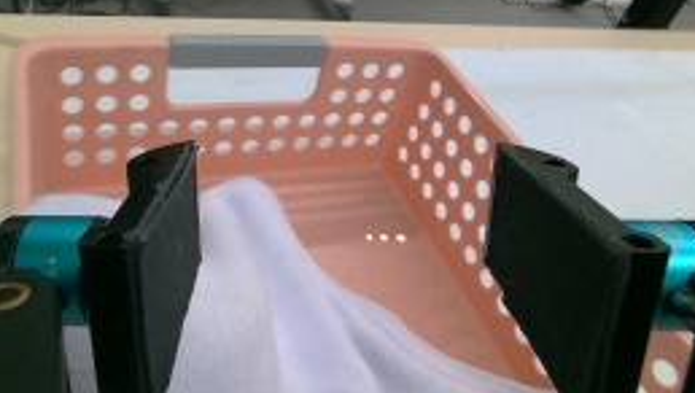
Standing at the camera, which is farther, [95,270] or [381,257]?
[381,257]

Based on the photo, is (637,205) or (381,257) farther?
(637,205)

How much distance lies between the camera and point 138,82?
262mm

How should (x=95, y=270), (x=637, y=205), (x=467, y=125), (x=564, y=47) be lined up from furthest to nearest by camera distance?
(x=564, y=47)
(x=637, y=205)
(x=467, y=125)
(x=95, y=270)

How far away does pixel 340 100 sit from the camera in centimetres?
32.0

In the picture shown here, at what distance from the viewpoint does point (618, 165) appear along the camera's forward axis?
0.448 m

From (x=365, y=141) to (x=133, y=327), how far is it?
0.928 feet

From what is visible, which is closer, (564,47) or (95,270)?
(95,270)

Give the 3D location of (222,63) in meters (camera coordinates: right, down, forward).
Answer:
(-0.060, -0.064, 0.273)

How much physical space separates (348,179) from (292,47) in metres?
0.096

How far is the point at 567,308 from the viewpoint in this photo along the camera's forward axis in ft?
0.274

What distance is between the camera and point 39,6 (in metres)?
1.446

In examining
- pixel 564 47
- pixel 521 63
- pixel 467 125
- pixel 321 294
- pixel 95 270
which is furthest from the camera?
pixel 564 47

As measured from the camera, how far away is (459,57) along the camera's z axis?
50.6 cm

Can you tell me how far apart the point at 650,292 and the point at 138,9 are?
1.722 metres

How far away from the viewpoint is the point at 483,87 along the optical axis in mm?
479

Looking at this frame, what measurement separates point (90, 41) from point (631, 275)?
0.238 metres

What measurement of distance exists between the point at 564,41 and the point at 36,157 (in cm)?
55.4

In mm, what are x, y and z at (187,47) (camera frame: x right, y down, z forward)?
(-75, -69, 262)

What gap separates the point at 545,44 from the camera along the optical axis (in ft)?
1.983

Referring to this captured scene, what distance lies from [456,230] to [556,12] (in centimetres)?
234.4

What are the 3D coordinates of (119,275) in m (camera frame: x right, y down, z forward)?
(-0.028, 0.010, 0.069)

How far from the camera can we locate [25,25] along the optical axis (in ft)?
1.300
